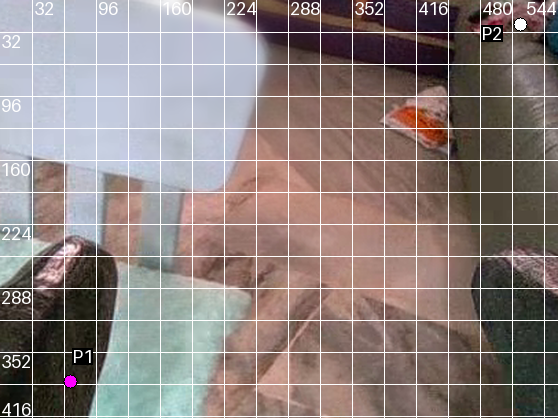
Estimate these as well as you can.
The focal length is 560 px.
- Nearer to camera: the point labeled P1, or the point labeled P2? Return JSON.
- {"estimate": "point labeled P1"}
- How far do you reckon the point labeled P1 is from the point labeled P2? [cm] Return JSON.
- {"estimate_cm": 138.9}
